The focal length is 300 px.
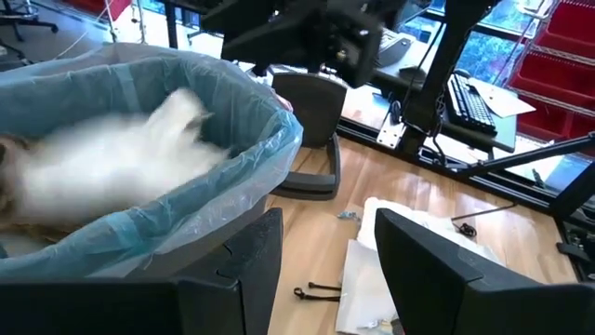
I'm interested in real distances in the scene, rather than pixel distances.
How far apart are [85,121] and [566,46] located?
10.520 ft

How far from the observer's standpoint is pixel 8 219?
0.211 metres

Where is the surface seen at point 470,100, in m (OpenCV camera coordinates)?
(0.650, -0.264, 1.135)

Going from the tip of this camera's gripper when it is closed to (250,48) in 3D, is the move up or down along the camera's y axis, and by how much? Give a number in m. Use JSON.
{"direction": "up", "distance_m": 0.115}

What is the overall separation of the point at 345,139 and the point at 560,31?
2657mm

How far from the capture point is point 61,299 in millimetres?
35

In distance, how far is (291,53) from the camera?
25.2 centimetres

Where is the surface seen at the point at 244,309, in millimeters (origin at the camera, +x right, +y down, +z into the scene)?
(-11, 28, 61)

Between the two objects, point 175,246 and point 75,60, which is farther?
point 75,60

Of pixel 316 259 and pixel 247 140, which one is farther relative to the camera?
pixel 316 259

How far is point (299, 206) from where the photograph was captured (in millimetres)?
563

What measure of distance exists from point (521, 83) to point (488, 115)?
2087 mm

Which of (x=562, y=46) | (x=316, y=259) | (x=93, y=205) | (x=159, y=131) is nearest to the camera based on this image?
(x=93, y=205)

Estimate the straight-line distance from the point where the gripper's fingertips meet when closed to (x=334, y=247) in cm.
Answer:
41.2

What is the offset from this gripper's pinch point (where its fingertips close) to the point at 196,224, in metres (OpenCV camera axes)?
(-0.069, 0.012, 0.063)

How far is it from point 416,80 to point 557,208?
576 millimetres

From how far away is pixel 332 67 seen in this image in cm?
26.0

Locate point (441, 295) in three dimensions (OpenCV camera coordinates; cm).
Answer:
(2.9, 2.6, 6.2)

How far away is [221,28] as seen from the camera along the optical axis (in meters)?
0.251

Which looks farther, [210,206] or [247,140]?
[247,140]

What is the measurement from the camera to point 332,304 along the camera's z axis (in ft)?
1.405

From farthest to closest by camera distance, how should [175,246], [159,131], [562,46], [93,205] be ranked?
[562,46], [159,131], [93,205], [175,246]

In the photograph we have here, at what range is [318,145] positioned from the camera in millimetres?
705

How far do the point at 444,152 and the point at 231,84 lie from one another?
0.661 meters

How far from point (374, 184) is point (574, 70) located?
281.3cm

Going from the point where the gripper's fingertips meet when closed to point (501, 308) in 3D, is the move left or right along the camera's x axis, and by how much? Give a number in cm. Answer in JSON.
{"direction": "right", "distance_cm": 2.1}

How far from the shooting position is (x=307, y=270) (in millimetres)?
463
